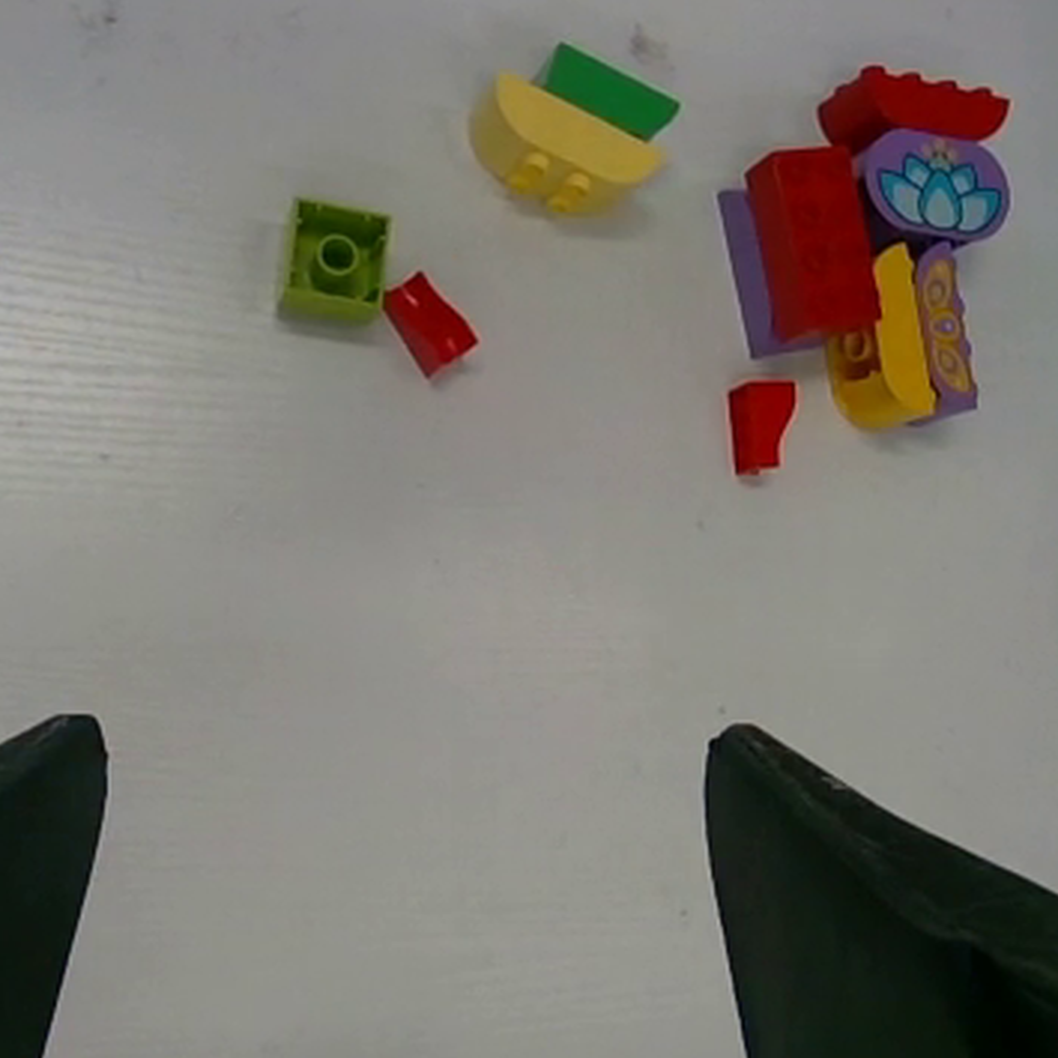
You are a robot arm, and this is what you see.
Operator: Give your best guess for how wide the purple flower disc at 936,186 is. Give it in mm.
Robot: 41
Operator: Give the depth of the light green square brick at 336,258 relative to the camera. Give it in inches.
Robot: 14.9
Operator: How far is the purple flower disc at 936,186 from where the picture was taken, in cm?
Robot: 42.4
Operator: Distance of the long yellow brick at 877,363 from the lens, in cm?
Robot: 41.7
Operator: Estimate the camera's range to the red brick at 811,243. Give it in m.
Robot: 0.400
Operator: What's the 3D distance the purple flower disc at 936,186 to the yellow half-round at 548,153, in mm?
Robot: 152
